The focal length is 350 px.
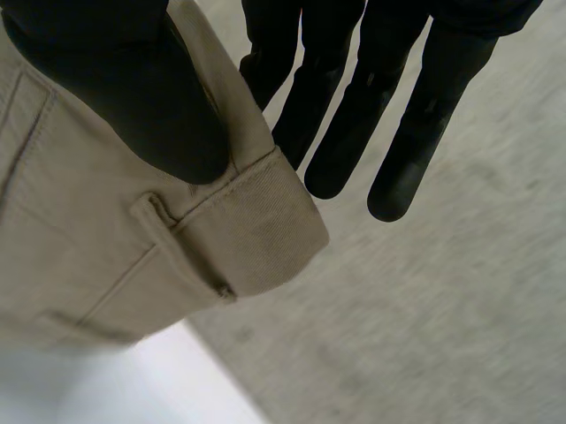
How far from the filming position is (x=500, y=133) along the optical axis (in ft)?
1.89

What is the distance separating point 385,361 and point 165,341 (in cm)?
36.4

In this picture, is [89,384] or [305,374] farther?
[305,374]

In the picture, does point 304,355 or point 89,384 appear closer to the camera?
point 89,384

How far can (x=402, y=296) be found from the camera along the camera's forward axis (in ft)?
1.90

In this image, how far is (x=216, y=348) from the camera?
0.64m

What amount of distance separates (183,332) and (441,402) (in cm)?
45.0

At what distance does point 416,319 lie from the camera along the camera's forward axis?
57.1cm

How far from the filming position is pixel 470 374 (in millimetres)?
545

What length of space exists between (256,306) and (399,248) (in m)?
0.27

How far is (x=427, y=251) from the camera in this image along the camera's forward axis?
1.907 feet

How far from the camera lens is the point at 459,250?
571mm

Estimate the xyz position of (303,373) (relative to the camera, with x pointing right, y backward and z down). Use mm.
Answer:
(41, -600, 284)

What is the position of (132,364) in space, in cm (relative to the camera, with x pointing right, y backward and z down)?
(-20.3, -47.7, 21.4)

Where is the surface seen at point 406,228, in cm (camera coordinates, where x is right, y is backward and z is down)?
(21.6, -59.5, 3.3)

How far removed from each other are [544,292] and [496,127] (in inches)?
10.83

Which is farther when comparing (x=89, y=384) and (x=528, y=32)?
(x=528, y=32)

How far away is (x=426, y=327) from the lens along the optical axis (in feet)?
1.86

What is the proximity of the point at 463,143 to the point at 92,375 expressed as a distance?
0.65 meters

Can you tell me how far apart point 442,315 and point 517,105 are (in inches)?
14.61

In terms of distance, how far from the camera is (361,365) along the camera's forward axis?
580mm
